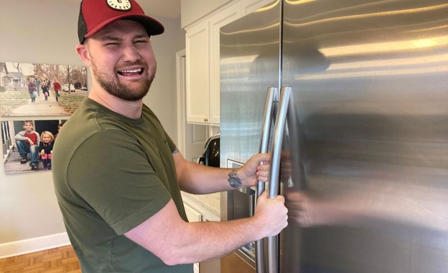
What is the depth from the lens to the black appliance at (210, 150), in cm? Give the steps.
Opposite edges: (217, 133), (217, 167)
True size across the line of sight ~ 26.8 cm
Size in pixels = 167 - 133 = 34 px
Focal length ~ 280 px
Distance = focal length * true size / size in pixels = 280 * 26.8 / 34 = 220.7 cm
